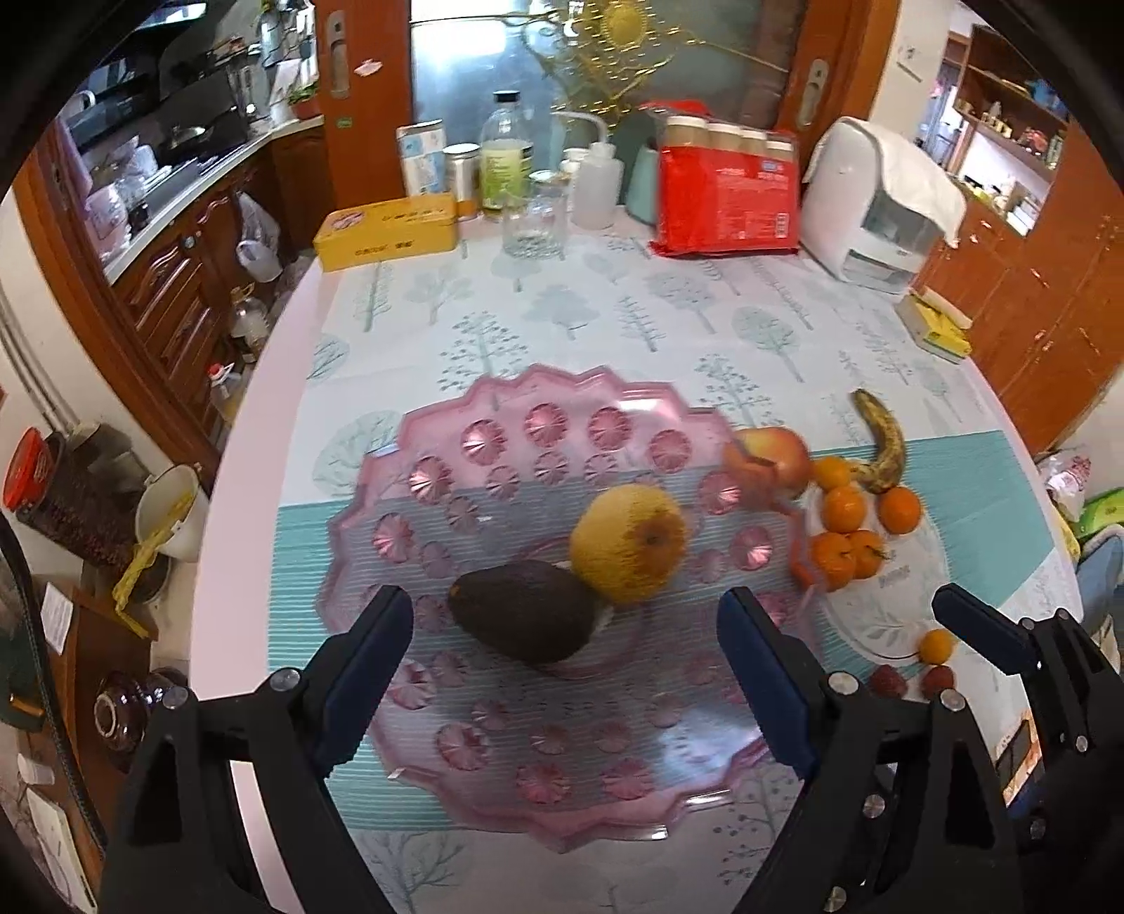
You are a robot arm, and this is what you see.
length estimate for the dark avocado (centimeters): 8.0
distance from camera to the dark fruit @ x=887, y=683 (centimeters): 21.9
Euclidean distance the dark fruit @ x=887, y=683 to the dark avocado @ x=532, y=610 (centimeters): 26.5
